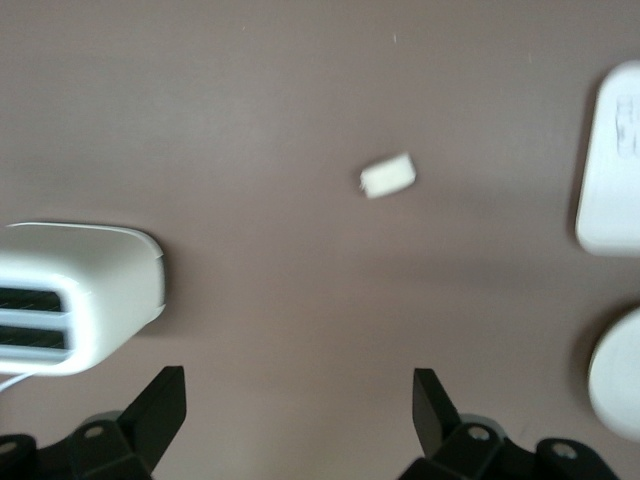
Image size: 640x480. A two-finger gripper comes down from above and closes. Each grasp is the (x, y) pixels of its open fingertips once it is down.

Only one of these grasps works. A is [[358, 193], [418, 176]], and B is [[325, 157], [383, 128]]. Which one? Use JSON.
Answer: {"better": "A", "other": "misses"}

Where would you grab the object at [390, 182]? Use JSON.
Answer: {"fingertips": [[378, 156], [393, 196]]}

